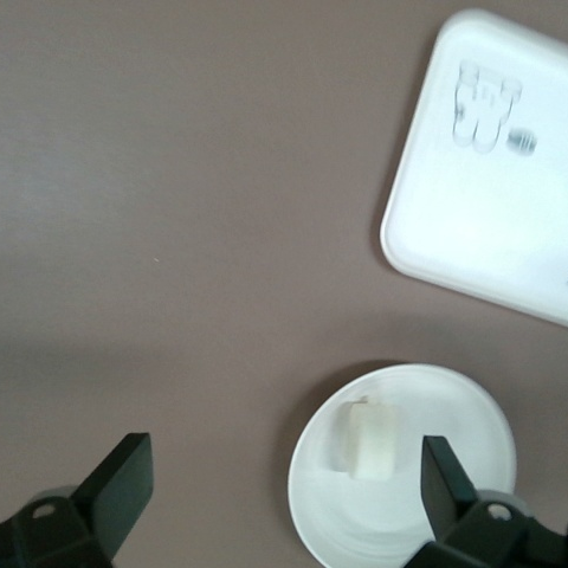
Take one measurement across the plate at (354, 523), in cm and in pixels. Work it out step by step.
Actual span ≈ 20.1 cm
Opposite edges: (296, 528), (490, 397)
Apparent span = √((490 - 296)² + (528 - 397)²) = 234 px
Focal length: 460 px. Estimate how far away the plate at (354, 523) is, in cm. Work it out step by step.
Distance from the camera = focal length × actual span / apparent span = 460 × 20.1 / 234 = 39.5 cm
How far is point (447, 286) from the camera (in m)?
0.397
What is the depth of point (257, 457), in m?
0.389
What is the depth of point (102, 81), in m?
0.345
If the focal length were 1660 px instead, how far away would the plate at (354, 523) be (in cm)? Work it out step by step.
Distance from the camera = focal length × actual span / apparent span = 1660 × 20.1 / 234 = 142.6 cm
